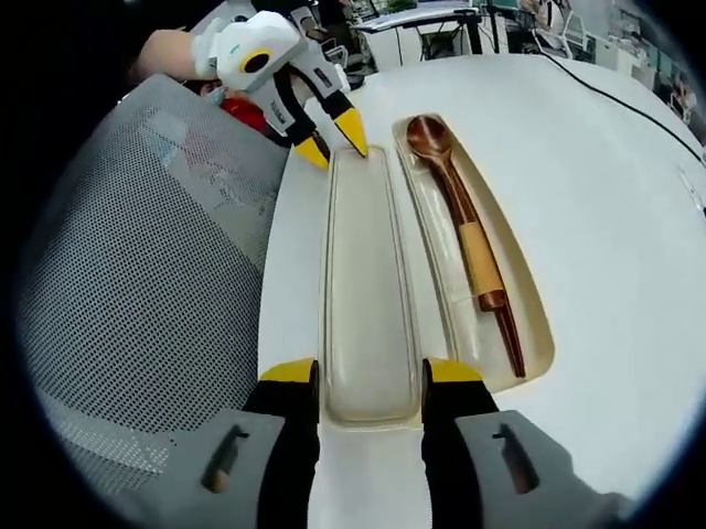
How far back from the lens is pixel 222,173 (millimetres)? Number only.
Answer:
219
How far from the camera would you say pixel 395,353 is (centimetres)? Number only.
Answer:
12.4
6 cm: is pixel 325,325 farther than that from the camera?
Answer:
yes
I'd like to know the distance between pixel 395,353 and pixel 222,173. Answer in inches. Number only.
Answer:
10.0
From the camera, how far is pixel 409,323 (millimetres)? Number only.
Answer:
131
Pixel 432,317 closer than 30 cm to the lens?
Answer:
yes
